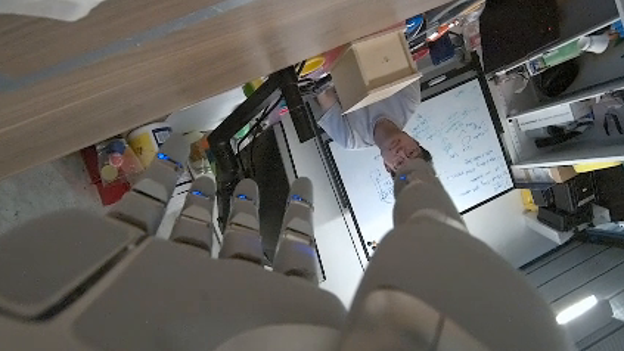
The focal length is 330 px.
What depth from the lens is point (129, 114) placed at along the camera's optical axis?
488 millimetres

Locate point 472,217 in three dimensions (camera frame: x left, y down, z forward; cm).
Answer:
(-124.3, 30.4, 252.1)

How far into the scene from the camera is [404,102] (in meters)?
1.392

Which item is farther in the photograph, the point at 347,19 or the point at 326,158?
the point at 326,158

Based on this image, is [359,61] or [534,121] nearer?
[359,61]

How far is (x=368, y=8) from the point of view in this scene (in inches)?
19.19

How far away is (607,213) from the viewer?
2234 mm

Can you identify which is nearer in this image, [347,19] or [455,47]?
[347,19]

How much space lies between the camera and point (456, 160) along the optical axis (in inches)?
86.84

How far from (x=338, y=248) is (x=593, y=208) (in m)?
1.782

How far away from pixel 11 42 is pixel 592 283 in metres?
2.894

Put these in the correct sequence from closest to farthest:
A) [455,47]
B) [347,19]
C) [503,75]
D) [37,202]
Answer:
[347,19] < [37,202] < [455,47] < [503,75]

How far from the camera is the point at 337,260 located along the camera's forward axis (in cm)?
235.1

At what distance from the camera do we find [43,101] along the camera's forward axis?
350 millimetres

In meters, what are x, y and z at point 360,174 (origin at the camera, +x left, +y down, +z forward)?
(-0.314, -0.001, 2.102)

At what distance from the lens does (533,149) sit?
7.653ft

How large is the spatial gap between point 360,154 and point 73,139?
1749mm

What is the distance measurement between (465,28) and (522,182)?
1.715 m

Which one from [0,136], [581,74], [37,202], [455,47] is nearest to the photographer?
[0,136]

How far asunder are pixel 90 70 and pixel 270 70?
0.939ft

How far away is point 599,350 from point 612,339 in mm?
94

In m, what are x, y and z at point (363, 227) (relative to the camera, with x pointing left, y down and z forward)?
(-0.335, 0.317, 2.107)

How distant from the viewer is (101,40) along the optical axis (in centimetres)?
29.6
